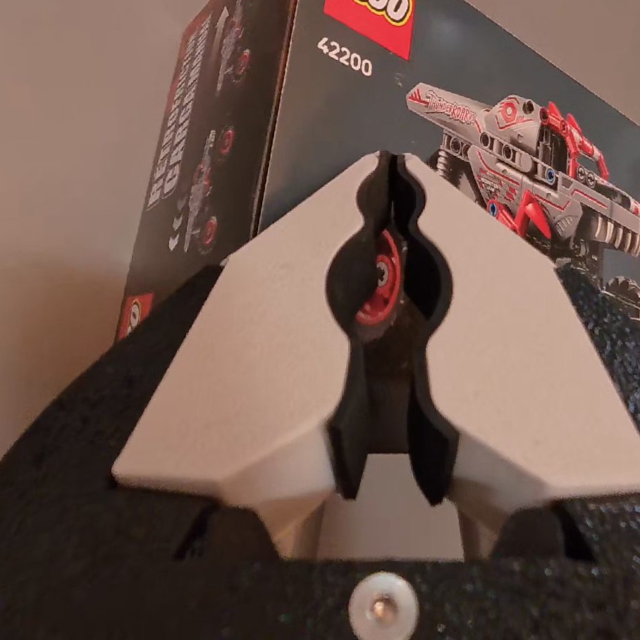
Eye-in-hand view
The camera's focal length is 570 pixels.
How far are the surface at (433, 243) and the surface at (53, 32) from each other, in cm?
16.2 centimeters

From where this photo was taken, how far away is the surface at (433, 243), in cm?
10.0 centimeters

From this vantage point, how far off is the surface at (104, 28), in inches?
7.7 inches

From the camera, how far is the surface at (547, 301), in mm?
87 millimeters

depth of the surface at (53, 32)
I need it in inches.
7.3 inches

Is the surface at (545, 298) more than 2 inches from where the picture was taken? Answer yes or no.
Yes

